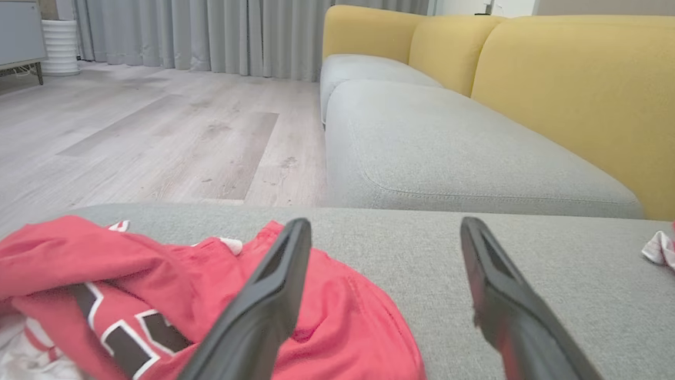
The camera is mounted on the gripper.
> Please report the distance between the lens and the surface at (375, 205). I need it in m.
Approx. 0.604 meters.
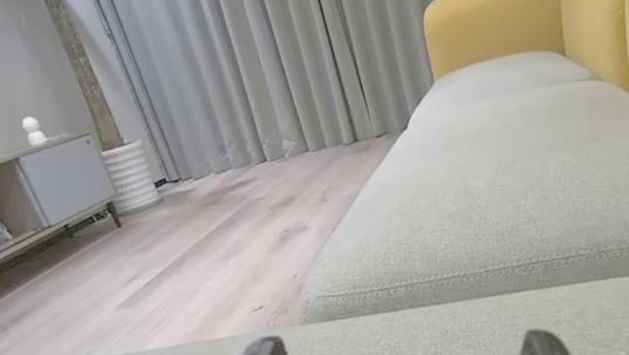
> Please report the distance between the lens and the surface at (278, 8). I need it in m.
Approx. 3.872 meters.
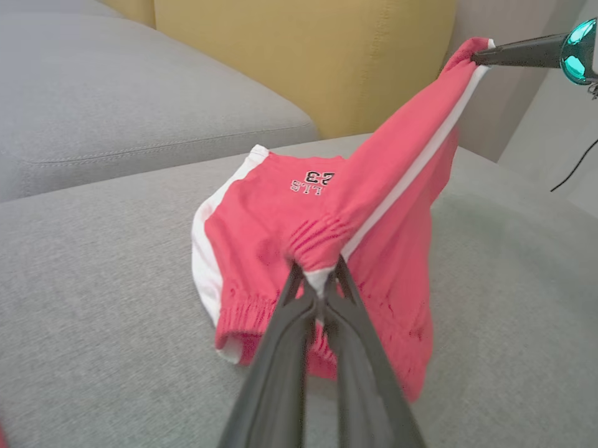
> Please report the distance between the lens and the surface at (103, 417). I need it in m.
Approx. 0.143 meters.
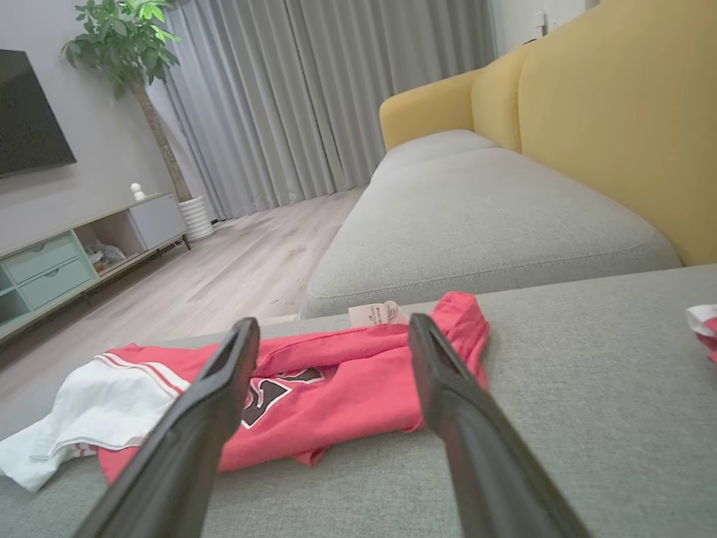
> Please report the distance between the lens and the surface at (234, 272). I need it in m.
Approx. 2.077 meters.
